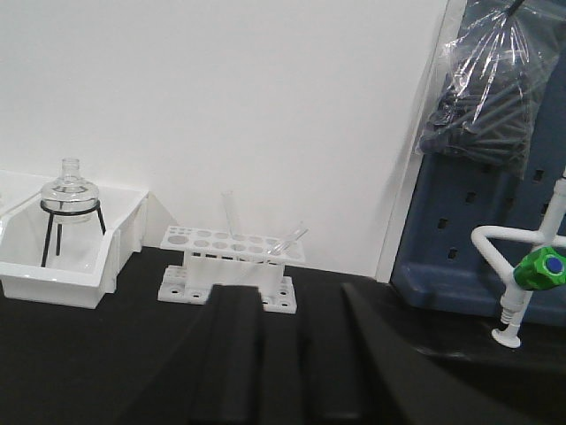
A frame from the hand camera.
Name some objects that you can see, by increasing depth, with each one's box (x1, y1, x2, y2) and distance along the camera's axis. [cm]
clear plastic bag: [417, 0, 566, 177]; 67.0 cm
white plastic tray: [0, 187, 148, 308]; 67.7 cm
white test tube rack: [158, 226, 305, 313]; 69.9 cm
clear plastic tube: [267, 222, 309, 255]; 71.1 cm
clear plastic tube: [222, 190, 241, 237]; 82.1 cm
dark blue plastic panel: [392, 53, 566, 326]; 82.8 cm

